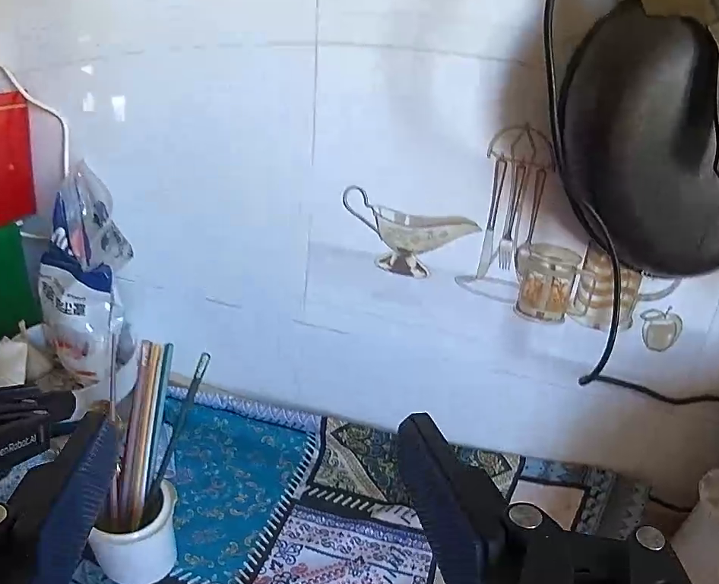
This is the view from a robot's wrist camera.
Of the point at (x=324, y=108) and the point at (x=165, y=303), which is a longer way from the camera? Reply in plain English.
Of the point at (x=324, y=108) and the point at (x=165, y=303), the camera is farther from the point at (x=165, y=303).
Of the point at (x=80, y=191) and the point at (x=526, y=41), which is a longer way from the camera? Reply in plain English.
Of the point at (x=80, y=191) and the point at (x=526, y=41), the camera is farther from the point at (x=80, y=191).
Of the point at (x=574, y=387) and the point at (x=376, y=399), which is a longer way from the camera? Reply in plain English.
Of the point at (x=574, y=387) and the point at (x=376, y=399), the camera is farther from the point at (x=376, y=399).
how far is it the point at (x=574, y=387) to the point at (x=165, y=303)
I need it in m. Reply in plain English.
The point at (x=574, y=387) and the point at (x=165, y=303) sit about 0.499 m from each other.
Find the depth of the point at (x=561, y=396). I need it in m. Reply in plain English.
In camera coordinates, the point at (x=561, y=396) has a depth of 0.467 m.
